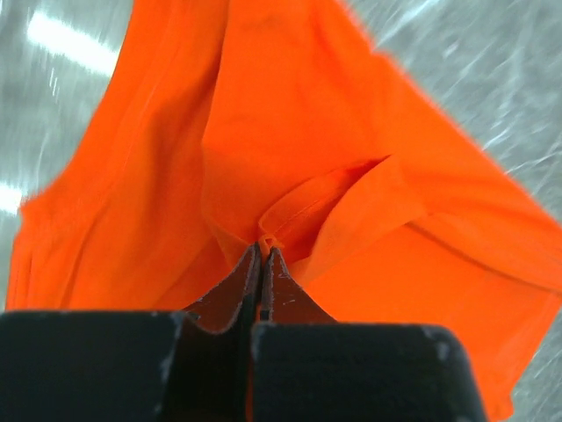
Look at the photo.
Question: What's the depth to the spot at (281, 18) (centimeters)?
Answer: 21.6 cm or so.

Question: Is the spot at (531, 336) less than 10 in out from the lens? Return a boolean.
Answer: False

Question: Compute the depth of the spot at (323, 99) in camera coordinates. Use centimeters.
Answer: It's about 24.7 cm away.

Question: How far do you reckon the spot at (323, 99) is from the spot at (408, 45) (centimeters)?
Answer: It comes to 8.8 cm.

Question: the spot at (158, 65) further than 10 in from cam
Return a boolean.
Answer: False

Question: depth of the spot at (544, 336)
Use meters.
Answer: It's about 0.482 m away.

